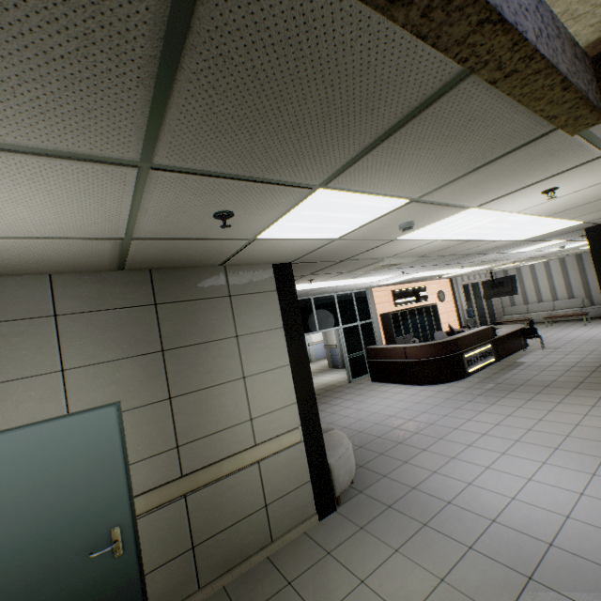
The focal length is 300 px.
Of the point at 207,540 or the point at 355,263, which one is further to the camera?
the point at 355,263

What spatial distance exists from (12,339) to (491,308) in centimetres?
2069

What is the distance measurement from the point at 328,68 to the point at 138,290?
2.78 m

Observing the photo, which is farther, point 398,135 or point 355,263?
point 355,263

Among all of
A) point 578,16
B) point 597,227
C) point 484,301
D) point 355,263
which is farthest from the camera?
point 484,301

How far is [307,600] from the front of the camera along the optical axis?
2.71 meters

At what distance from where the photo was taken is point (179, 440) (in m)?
3.05

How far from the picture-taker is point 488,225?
4082 mm

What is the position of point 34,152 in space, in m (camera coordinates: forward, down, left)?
(1.17, -0.57, 1.03)

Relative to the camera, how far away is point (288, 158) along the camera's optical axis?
151 cm

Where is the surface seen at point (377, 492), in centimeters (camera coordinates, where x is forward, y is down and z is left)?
(410, 262, -106)

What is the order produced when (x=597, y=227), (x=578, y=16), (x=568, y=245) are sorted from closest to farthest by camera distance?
(x=578, y=16)
(x=597, y=227)
(x=568, y=245)

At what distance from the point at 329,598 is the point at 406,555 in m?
0.86

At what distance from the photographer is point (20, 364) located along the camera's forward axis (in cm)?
249

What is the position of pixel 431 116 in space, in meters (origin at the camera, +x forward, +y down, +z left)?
(1.38, -0.85, -0.60)

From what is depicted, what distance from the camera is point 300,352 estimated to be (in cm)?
397

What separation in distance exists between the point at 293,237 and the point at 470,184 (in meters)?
1.53

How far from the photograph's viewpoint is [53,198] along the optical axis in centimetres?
148

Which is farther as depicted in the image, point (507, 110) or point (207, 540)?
point (207, 540)

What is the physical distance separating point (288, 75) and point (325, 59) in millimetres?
128

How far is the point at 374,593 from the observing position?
8.73 ft

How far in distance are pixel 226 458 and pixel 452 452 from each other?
11.9 feet

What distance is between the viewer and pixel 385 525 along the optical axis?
3457mm
